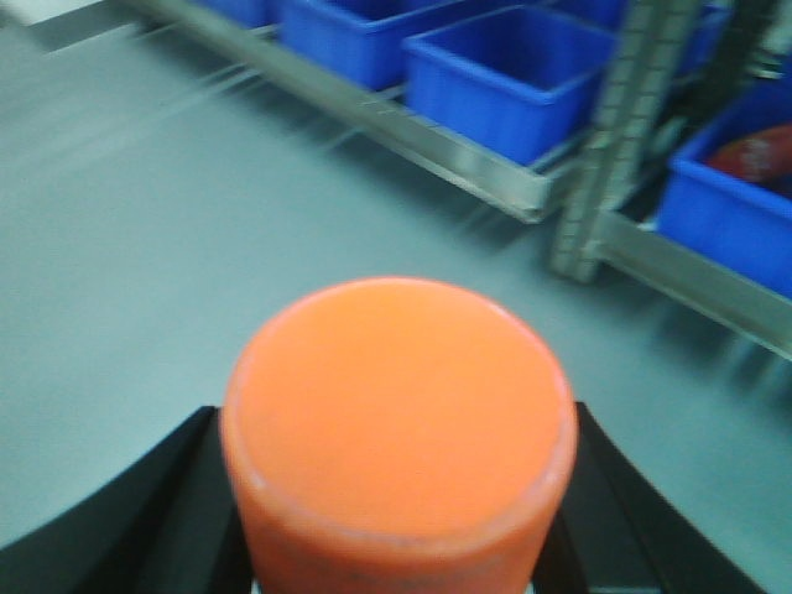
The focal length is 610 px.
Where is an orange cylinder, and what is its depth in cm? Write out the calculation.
Location: (399, 410)
Opposite edges: (220, 435), (577, 435)
Span in the image = 577 - 220 = 357 px
Physical span ≈ 4.9 cm
Depth = focal length × physical span / span in the image = 610 × 4.9 / 357 = 8.4 cm
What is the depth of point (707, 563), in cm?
7.9
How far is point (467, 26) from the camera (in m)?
1.413
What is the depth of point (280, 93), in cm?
206.6
